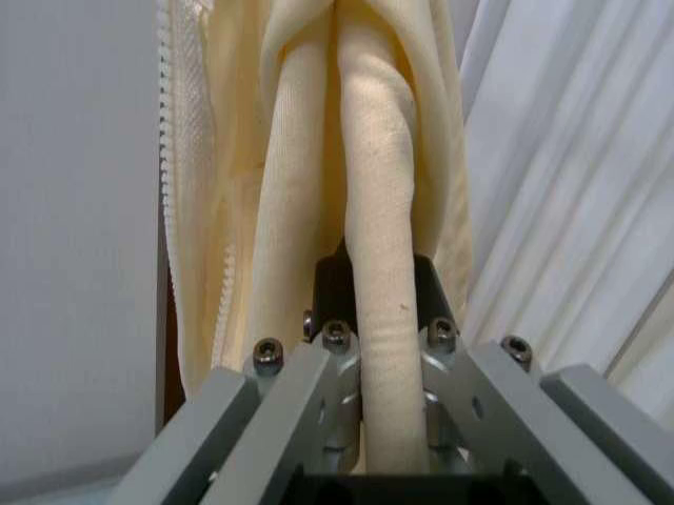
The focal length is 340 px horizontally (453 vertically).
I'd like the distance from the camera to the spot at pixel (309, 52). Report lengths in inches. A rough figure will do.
4 in.
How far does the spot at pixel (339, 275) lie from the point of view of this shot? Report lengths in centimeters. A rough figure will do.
11 cm.
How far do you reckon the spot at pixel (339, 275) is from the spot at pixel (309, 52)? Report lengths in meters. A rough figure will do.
0.06 m.
